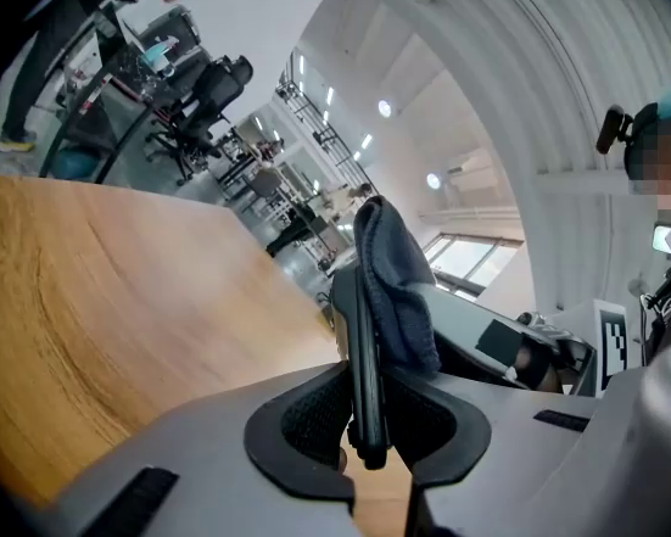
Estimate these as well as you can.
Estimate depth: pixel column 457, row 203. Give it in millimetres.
That's 5154 millimetres.

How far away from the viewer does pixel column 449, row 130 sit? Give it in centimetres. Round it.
Close to 383 centimetres.

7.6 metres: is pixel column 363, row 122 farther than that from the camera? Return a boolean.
false

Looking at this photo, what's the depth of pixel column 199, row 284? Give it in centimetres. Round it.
Looks like 34 centimetres.

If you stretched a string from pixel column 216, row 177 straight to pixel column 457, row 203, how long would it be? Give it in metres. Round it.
6.52 metres

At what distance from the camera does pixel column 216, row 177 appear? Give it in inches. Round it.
Looks like 107 inches.

